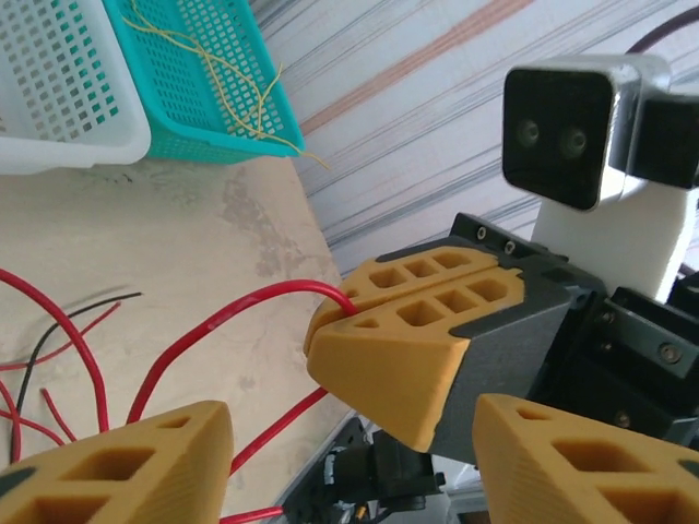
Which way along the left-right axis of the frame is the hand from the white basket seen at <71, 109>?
right
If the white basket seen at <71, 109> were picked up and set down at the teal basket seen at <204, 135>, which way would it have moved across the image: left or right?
right
